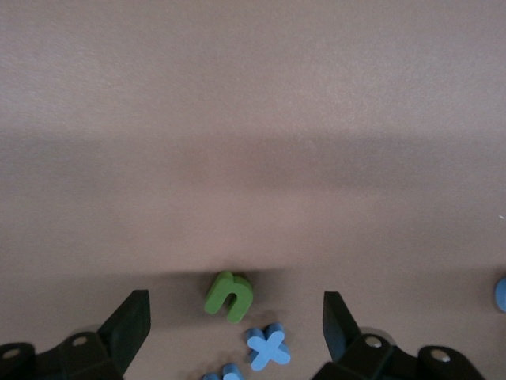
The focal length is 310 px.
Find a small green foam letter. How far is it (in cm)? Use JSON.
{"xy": [227, 284], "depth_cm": 16.5}
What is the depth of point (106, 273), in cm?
16.5
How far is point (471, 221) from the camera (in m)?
0.18
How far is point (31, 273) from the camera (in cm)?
16.0
